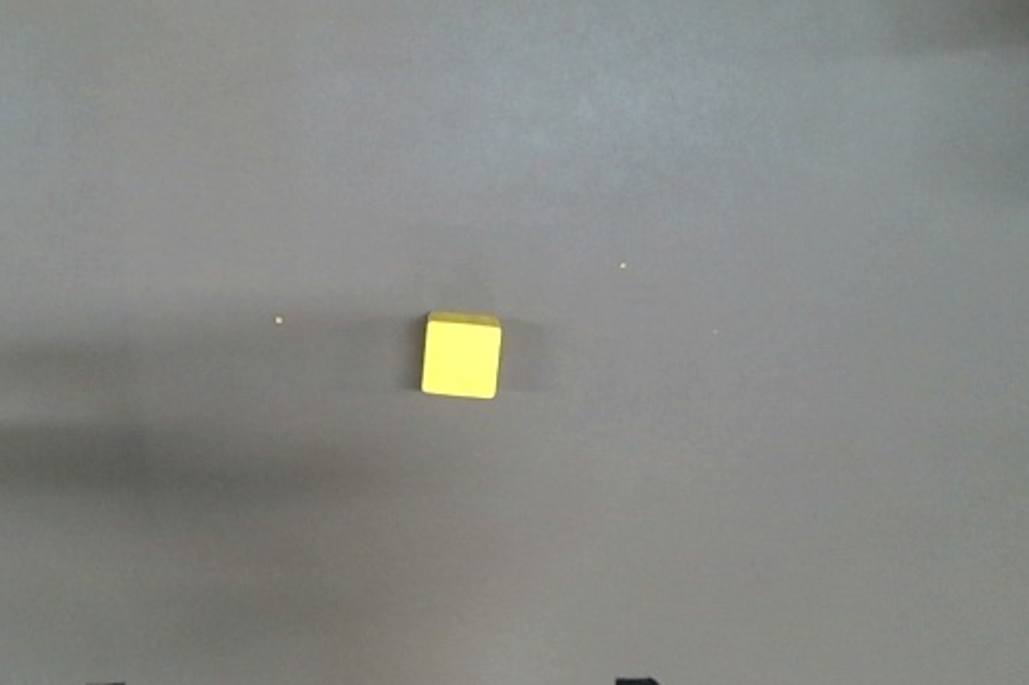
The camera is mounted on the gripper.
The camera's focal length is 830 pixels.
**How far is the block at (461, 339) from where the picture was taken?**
Approx. 55.0 cm

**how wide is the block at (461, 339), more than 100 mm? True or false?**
False

